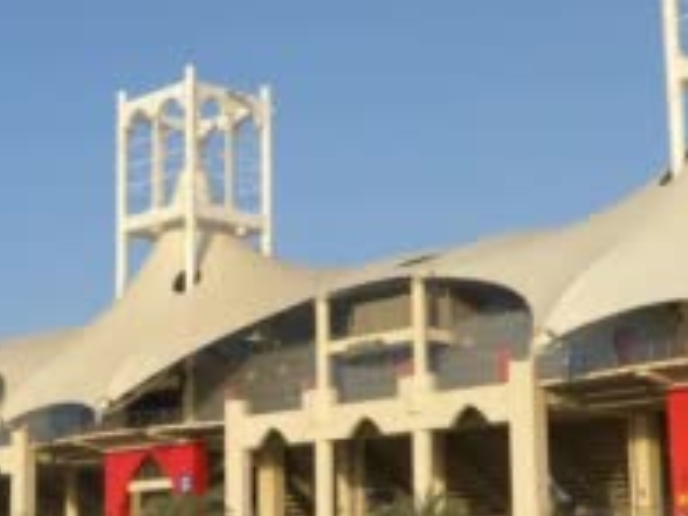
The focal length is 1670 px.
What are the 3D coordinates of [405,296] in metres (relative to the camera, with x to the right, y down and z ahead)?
(2.22, 1.45, 63.27)

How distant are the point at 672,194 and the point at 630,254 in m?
4.14

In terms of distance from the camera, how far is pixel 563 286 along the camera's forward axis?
5457cm

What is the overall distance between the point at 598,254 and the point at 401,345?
9135 mm

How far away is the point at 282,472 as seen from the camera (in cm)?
6488

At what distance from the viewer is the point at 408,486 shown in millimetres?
63584

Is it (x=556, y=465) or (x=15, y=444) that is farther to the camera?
(x=15, y=444)

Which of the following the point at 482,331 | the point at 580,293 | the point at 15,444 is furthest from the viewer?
the point at 15,444

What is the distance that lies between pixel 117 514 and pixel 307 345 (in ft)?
35.4

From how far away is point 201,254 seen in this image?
76.2m

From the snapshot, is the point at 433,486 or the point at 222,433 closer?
the point at 433,486

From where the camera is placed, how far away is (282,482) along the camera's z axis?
2551 inches

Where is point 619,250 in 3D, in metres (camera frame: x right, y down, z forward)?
(8.38, -0.19, 53.65)

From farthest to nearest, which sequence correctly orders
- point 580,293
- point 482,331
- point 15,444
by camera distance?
point 15,444
point 482,331
point 580,293

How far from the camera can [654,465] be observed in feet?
185

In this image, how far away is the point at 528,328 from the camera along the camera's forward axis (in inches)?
2376

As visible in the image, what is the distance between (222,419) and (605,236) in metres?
17.9

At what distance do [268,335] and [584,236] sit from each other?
15895 mm

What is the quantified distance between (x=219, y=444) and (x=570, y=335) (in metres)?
19.0

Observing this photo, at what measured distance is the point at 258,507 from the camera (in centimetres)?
6525

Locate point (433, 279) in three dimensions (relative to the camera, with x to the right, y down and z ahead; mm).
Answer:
(3122, 771, 61027)

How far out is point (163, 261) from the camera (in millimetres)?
76236

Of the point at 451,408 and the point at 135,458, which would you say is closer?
the point at 451,408
